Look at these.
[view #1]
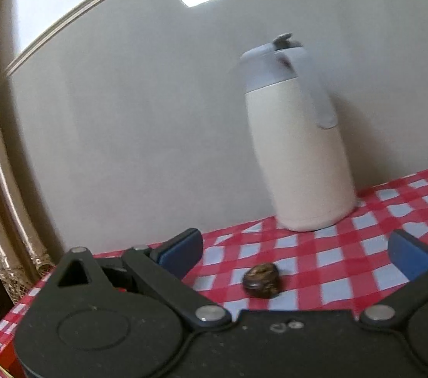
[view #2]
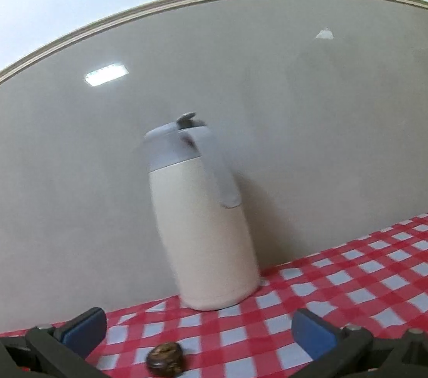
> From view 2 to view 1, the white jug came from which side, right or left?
left
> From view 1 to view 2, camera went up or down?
up
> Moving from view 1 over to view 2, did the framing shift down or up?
up
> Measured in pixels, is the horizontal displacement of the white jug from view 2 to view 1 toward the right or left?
right
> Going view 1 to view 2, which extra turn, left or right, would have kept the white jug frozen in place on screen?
left
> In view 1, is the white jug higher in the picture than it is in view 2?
yes
